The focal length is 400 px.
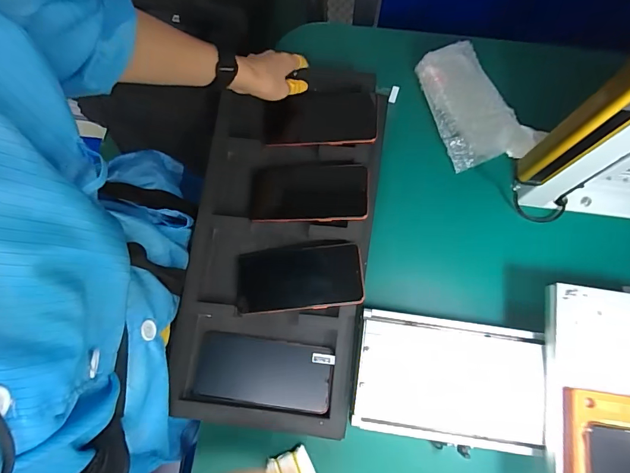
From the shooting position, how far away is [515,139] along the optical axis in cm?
58.0

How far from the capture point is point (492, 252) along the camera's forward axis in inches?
22.05

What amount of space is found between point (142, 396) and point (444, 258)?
0.424 metres

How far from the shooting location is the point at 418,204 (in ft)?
1.962

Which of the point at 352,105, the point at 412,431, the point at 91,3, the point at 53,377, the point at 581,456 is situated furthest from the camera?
the point at 352,105

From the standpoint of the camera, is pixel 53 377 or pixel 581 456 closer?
pixel 53 377

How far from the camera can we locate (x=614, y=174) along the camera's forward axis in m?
0.482

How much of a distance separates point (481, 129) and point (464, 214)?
0.406 ft

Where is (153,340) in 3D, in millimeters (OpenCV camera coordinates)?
(-159, 102, 388)

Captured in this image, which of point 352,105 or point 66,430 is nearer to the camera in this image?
point 66,430

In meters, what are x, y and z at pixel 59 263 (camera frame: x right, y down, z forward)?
(-0.134, 0.014, 0.207)

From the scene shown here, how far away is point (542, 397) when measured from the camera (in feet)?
1.420

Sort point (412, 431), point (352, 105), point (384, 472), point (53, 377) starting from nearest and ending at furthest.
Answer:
point (53, 377)
point (412, 431)
point (384, 472)
point (352, 105)

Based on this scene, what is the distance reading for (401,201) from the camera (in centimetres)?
60.5

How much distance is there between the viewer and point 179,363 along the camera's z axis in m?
0.486

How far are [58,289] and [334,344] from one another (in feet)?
1.106

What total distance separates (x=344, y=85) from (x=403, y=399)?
0.420 meters

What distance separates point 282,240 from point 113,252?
285mm

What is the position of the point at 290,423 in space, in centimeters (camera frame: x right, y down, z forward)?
(-2.7, 21.4, 45.2)

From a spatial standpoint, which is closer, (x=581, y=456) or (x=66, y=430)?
(x=66, y=430)

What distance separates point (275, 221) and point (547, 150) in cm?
31.8

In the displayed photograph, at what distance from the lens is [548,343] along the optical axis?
44.2cm

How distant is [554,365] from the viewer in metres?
0.432
